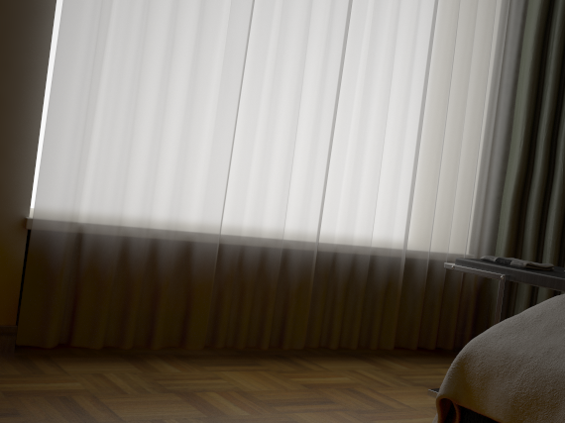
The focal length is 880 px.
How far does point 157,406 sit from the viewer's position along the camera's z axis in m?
2.67

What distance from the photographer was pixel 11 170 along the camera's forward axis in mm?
3065

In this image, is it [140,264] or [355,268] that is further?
[355,268]

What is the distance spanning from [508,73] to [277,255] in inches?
58.3

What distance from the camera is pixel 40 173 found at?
3035mm

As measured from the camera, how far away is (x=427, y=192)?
3906 millimetres

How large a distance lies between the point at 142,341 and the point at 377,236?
113 cm

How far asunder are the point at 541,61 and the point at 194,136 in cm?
176

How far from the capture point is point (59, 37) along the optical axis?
3020 mm

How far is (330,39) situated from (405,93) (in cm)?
45

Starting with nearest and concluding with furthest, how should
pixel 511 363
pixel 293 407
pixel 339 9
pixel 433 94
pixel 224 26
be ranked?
pixel 511 363 < pixel 293 407 < pixel 224 26 < pixel 339 9 < pixel 433 94

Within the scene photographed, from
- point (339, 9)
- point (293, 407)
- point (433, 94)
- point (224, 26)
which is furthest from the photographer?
point (433, 94)

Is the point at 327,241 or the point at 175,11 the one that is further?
the point at 327,241

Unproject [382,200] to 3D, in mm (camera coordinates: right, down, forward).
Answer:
(435, -48, 3799)

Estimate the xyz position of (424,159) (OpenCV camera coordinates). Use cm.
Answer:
(64, -23, 390)

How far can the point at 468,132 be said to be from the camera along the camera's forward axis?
4005 millimetres

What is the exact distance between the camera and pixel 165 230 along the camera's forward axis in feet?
10.8

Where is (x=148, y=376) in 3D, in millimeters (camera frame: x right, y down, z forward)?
(-454, 561, 3017)

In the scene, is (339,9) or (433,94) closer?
(339,9)

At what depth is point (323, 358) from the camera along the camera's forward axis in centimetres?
369

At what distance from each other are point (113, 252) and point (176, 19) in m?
0.87

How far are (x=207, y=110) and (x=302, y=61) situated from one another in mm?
441

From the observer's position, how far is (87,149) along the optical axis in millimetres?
3111
